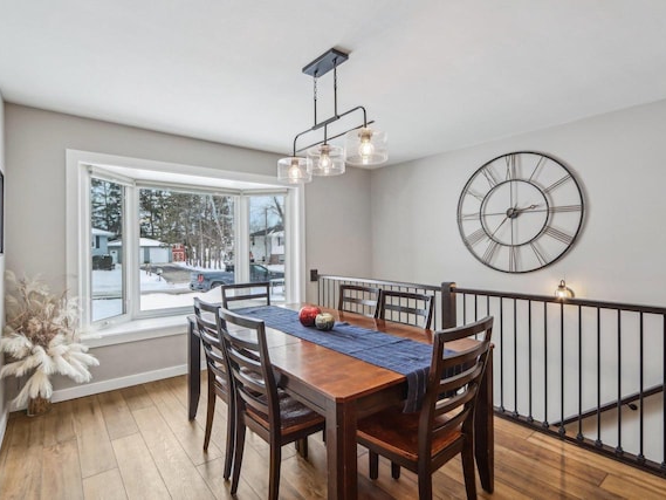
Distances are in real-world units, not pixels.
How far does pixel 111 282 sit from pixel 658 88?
483 centimetres

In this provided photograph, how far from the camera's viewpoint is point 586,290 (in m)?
3.39

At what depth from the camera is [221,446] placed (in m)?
2.37

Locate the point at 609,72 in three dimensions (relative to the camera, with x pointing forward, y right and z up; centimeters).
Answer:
(248, 181, 117)

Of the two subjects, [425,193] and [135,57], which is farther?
[425,193]

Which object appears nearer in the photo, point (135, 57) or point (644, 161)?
point (135, 57)

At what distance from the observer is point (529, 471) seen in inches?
83.0

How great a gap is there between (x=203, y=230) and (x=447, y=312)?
2.88 m

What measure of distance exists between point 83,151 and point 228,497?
9.54ft

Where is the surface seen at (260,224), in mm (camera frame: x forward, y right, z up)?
(4608, -910, 323)

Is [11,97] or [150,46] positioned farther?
[11,97]

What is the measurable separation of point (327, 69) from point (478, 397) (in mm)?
2096

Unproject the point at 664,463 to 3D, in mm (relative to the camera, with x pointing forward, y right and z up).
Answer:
(2058, 1801, -1159)

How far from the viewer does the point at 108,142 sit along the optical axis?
10.6ft

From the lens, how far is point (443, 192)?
177 inches

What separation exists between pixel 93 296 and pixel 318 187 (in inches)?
108

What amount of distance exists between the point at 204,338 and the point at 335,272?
9.51 ft

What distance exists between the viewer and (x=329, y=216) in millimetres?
4863

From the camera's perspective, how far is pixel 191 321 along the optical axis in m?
2.63

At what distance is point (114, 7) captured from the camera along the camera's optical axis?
68.3 inches

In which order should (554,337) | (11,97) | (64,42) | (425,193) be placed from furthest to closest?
(425,193) > (554,337) > (11,97) > (64,42)

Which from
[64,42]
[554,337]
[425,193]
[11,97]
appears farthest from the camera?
[425,193]

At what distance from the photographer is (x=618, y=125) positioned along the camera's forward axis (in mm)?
3172
